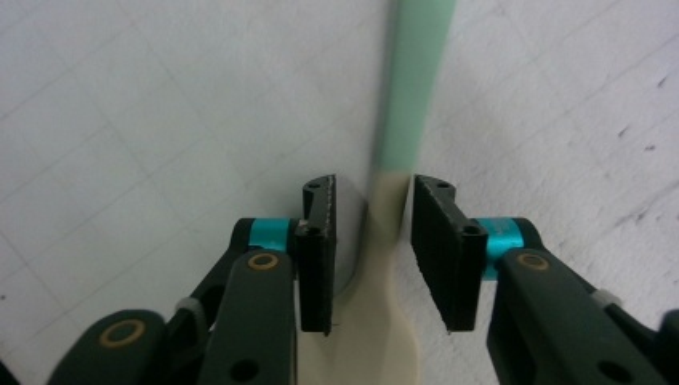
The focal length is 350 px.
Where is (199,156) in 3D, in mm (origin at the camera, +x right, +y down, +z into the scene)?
(-44, -11, 109)

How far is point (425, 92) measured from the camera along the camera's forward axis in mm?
108

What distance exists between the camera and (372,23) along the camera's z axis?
10.7cm

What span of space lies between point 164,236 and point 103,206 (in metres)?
0.021

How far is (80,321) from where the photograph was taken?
0.367 ft

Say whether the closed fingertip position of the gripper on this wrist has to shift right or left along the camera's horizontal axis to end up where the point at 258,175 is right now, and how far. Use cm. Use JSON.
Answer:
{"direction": "left", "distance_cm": 3.4}

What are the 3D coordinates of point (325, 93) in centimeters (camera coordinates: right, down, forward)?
(-0.4, -3.0, 10.8)

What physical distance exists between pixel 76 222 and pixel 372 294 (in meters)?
0.095

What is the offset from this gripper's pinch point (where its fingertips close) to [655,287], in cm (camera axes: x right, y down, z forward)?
(9.6, 2.5, 0.3)

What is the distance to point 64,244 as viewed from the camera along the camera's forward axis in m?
0.110

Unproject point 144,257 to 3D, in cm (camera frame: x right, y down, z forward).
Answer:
(-6.2, 2.1, 11.1)

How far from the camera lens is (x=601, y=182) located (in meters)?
0.112

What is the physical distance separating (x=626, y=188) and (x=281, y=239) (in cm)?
11.2

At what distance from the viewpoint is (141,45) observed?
0.106m

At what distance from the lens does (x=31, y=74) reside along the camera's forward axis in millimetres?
106

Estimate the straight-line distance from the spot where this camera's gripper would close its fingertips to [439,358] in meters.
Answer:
0.055

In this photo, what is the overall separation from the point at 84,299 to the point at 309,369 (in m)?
0.077

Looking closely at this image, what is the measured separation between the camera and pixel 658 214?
0.113 metres

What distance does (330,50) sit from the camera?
107mm

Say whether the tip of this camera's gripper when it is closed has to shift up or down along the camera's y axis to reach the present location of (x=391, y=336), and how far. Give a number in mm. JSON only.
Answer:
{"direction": "down", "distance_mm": 35}

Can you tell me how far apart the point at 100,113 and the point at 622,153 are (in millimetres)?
165

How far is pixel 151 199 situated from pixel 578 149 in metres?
0.137
